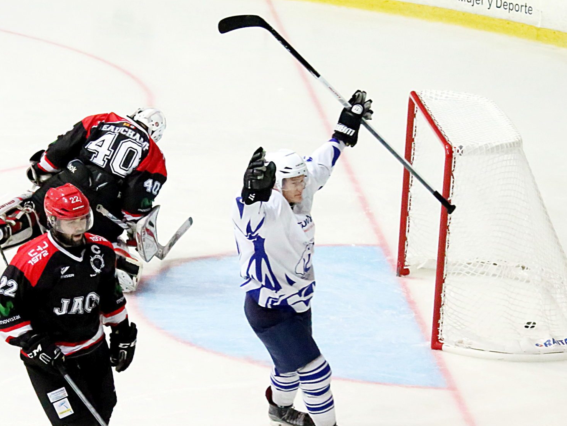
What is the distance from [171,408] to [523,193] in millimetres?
2503

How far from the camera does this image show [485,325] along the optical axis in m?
11.0

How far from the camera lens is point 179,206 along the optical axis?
14.0 metres

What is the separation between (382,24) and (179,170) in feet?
27.1

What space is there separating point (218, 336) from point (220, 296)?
905mm

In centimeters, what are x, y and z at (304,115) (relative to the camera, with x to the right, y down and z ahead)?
(16, -74, 1788)

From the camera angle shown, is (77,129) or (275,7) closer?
(77,129)

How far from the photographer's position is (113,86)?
1872 centimetres

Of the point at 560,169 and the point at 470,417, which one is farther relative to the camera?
the point at 560,169

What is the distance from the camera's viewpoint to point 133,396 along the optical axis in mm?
9698

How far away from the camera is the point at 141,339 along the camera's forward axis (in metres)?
10.7

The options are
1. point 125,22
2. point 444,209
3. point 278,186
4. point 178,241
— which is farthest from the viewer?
point 125,22

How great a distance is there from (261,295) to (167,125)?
8.66 m

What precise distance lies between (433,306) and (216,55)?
9.81m

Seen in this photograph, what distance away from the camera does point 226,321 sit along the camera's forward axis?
440 inches

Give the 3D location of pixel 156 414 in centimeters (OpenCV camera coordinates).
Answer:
(-51, 81, 945)

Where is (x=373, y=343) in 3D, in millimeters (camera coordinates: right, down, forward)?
(411, 599, 10781)

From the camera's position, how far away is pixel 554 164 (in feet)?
52.3

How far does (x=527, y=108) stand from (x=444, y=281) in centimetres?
785

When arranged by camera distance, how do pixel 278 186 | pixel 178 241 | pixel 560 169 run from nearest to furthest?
pixel 278 186, pixel 178 241, pixel 560 169

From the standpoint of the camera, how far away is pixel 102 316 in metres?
7.84

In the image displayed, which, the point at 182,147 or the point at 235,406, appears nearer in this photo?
the point at 235,406

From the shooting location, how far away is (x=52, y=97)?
59.1 ft
